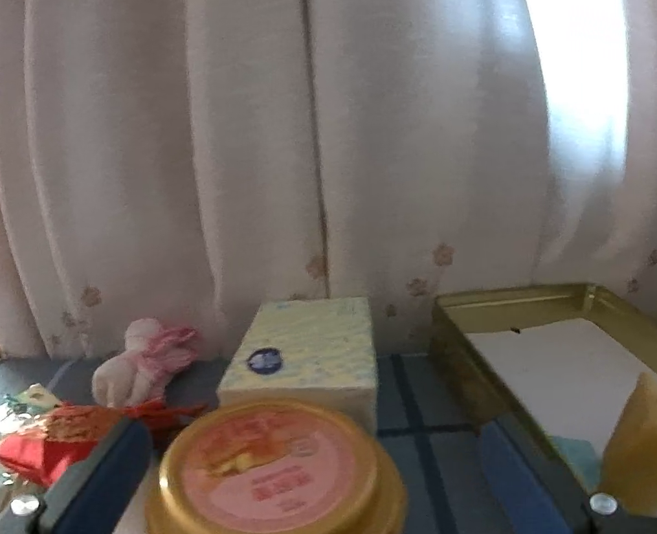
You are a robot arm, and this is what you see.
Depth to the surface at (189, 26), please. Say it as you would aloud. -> nine inches
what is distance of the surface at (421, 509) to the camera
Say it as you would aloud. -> seven inches
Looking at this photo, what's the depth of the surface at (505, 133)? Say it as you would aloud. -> eleven inches
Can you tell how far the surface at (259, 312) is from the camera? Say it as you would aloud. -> twelve inches
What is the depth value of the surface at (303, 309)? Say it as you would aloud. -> twelve inches
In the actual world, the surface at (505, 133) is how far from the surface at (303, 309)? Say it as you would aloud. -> eight inches
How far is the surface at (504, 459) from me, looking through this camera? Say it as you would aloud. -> three inches
